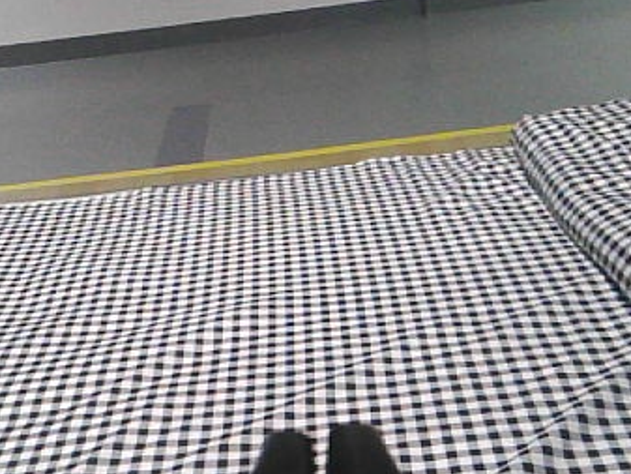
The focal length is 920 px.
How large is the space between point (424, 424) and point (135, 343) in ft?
1.091

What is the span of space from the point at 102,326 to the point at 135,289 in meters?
0.091

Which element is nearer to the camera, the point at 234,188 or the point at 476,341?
the point at 476,341

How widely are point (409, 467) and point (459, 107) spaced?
2.624 metres

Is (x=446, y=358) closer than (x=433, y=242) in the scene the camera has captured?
Yes

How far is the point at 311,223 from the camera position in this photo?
1.316 metres

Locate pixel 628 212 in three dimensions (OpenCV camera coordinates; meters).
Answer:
(0.363, -0.028, 1.078)

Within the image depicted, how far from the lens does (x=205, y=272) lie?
3.767ft

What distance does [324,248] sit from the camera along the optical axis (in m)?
1.237

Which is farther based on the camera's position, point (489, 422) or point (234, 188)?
point (234, 188)

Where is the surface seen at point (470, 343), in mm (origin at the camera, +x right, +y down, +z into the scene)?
(165, 114, 977)

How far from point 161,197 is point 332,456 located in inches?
53.09

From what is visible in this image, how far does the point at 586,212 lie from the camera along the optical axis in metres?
1.130

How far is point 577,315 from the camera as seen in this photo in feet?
3.266

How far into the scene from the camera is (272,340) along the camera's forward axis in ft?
3.402

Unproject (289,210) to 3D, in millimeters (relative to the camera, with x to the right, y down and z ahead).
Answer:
(-39, -39, 1373)

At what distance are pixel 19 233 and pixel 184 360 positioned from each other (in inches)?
18.40

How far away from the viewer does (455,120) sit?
3.190 meters

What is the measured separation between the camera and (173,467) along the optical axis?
2.798ft

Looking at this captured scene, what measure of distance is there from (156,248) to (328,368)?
376 mm

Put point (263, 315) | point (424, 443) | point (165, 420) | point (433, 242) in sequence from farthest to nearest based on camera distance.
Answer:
point (433, 242) > point (263, 315) > point (165, 420) > point (424, 443)

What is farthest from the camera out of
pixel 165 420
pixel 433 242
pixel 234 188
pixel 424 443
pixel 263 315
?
pixel 234 188

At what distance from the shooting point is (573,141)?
4.297 ft
